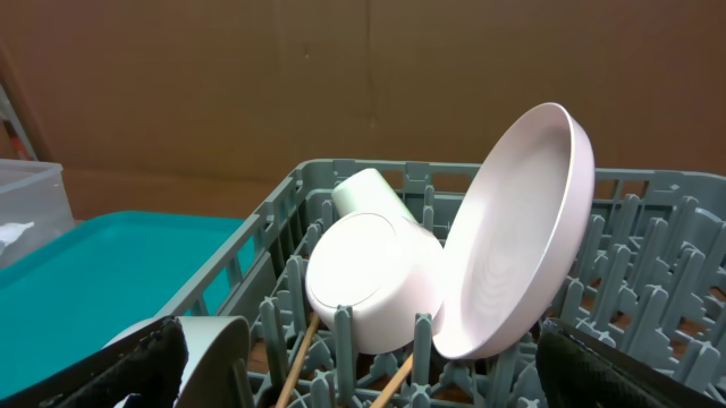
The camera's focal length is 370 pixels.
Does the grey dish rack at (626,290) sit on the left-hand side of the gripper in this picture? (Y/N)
N

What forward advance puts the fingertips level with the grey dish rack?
Close to 19.7 cm.

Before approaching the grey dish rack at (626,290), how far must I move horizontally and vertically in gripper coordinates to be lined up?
Go 24.0 cm to the right and 13.8 cm down.

